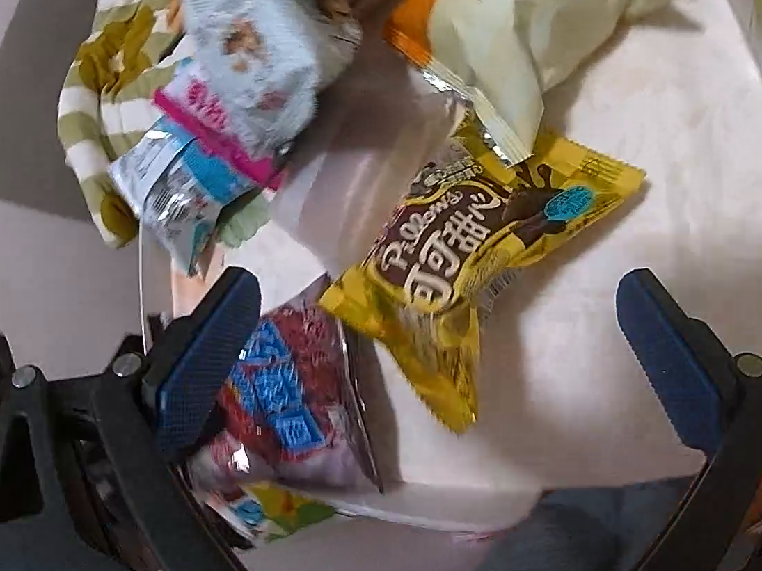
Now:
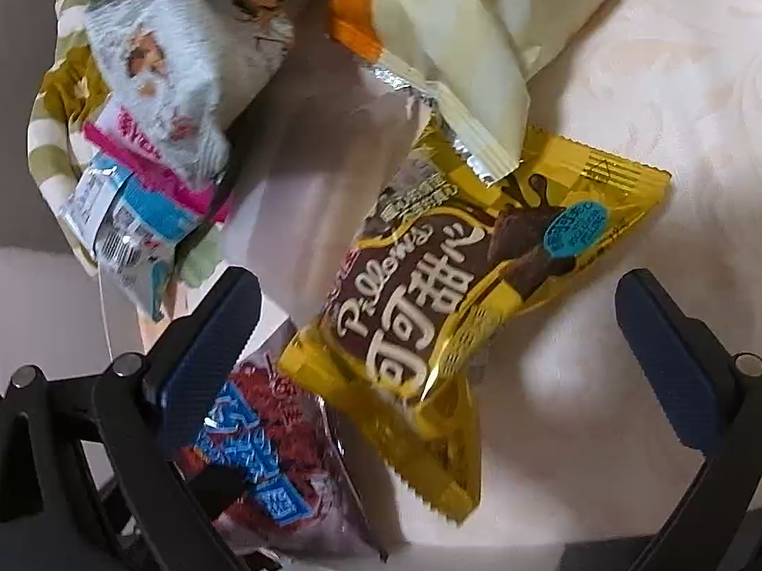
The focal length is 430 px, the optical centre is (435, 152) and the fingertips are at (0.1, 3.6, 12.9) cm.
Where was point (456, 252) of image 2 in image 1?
[479, 212]
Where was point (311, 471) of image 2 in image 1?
[329, 404]
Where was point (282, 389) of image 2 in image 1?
[314, 330]
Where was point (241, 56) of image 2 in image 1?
[328, 50]
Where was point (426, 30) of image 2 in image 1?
[471, 47]
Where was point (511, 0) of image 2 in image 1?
[536, 32]
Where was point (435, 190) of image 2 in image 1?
[466, 168]
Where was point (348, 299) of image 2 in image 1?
[392, 242]
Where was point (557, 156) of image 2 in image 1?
[560, 153]
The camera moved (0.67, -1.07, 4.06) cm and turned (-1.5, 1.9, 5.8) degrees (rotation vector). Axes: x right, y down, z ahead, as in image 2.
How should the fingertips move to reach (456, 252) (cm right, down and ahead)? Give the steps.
Same point in image 1: (479, 212)
Lens distortion: small
Without the rotation = (479, 212) rotated by (1.5, -1.9, -5.8) degrees = (470, 196)
Disparity in y = 196 − 252 = -56 px
Pixels from centre = 196 − 152 = 44 px
Depth = (focal length × move down − pixels from centre × move ahead) ÷ disparity = (430 × (-1.07) − 44 × 4.06) ÷ (-56) = (-460.1 − 178.64) ÷ (-56) = -638.74 ÷ (-56) = 11.4 cm
Right of the camera = (x − centre x) × depth ÷ focal length = (456 − 435) × 11.4 ÷ 430 = 0.6 cm
Down from the camera = (y − centre y) × depth ÷ focal length = (252 − 152) × 11.4 ÷ 430 = 2.7 cm
From the fingertips = (right, down, depth) − fingertips = (0.6, 2.7, 11.4) − (0.1, 3.6, 12.9) = (0.5, -0.9, -1.5) cm
Is that point where the fingertips would close? maybe
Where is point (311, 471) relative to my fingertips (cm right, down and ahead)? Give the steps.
Same point in image 1: (329, 404)
Lens distortion: too large to triangulate
Depth ≈ 13.1 cm
Right of the camera ≈ -5.0 cm
Down from the camera ≈ 12.8 cm
From the fingertips = (right, down, depth) − fingertips = (-5.0, 12.8, 13.1) − (0.1, 3.6, 12.9) = (-5.1, 9.2, 0.2) cm
Is that point where the fingertips would close? no
